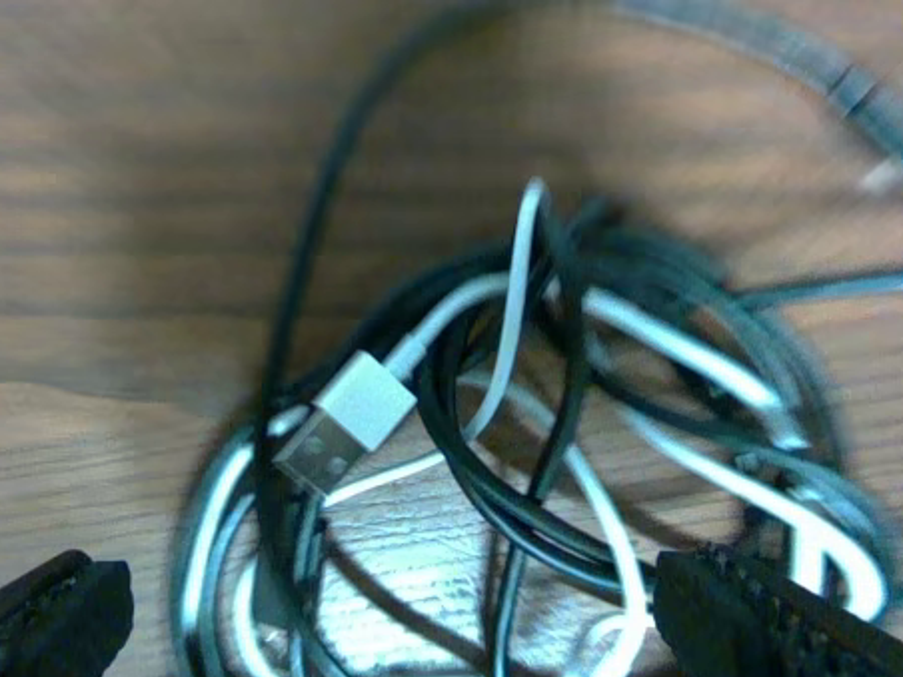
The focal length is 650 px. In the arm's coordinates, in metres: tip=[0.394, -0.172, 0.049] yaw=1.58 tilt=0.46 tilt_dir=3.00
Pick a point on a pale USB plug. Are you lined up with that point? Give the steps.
Pale USB plug: pixel (364, 402)
Going straight down, the gripper lands at: (373, 506)
Offset right in the picture ≈ -0.003 m
Offset up in the picture ≈ 0.025 m
Picture right, in the arm's axes = (cos(yaw), sin(yaw)) = (cos(1.58), sin(1.58)) = (-0.009, 1.000)
Picture up, in the arm's axes = (-sin(yaw), cos(yaw)) = (-1.000, -0.009)
Move = offset right * picture right + offset up * picture up = -0.003 * (-0.009, 1.000) + 0.025 * (-1.000, -0.009) = (-0.025, -0.003) m
New position = tip + move = (0.394, -0.172) + (-0.025, -0.003) = (0.369, -0.175) m
Distance to move = sqrt((-0.025)^2 + (-0.003)^2) = 0.025 m
Lined up (within 0.02 m)? 0.025 >= 0.02, so no
